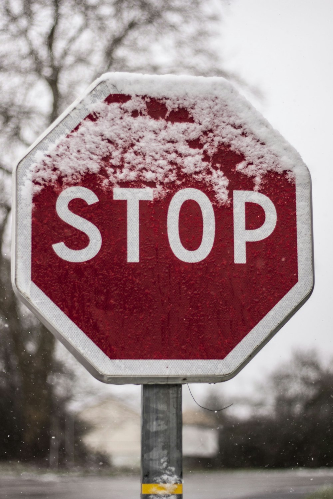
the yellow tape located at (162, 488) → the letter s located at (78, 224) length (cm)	57.0
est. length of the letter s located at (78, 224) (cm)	15.6
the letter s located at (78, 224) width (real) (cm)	10.0
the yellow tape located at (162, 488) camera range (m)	1.699
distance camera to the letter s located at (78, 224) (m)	1.761
